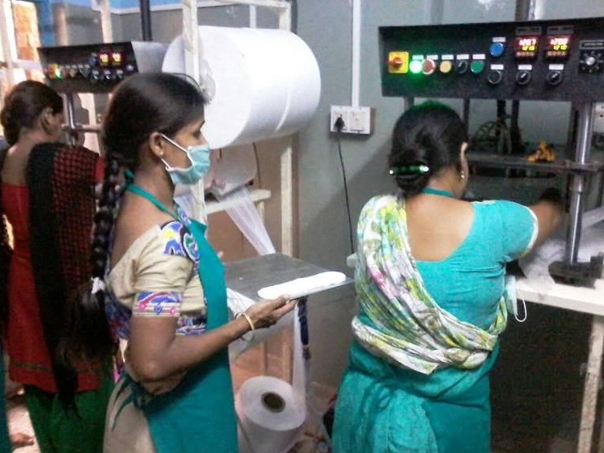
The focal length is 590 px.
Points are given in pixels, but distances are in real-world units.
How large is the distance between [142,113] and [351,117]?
1169mm

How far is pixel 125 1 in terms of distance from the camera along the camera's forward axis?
2635mm

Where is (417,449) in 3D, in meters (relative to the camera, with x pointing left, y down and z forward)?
(-0.25, 0.48, 1.27)

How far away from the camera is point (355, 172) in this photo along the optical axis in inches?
86.0

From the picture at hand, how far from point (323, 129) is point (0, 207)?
1.12m

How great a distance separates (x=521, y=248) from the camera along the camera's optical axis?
1237mm

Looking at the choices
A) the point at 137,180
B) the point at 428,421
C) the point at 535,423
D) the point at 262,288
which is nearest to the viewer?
the point at 137,180

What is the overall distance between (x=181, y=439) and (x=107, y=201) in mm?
479

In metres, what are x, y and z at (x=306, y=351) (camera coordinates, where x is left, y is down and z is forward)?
(-0.01, 0.41, 1.92)

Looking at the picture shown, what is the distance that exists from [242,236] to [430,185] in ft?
4.55

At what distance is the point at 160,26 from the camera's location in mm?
2507

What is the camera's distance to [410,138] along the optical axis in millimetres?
1227

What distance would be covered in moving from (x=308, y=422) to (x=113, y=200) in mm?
1282

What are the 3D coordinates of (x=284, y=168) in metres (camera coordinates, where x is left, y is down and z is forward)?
(0.06, -0.21, 2.17)

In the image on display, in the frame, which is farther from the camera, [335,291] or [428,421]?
[335,291]

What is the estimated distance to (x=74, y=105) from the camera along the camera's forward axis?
239 centimetres

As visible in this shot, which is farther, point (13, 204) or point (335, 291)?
point (335, 291)

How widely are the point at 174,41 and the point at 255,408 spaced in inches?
49.2

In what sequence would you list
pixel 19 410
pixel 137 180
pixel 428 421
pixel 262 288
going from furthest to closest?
1. pixel 19 410
2. pixel 262 288
3. pixel 428 421
4. pixel 137 180

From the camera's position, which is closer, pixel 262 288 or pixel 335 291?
pixel 262 288

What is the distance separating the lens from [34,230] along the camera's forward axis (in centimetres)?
170

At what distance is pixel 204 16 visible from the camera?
2.40 metres

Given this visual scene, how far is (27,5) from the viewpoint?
2619 millimetres
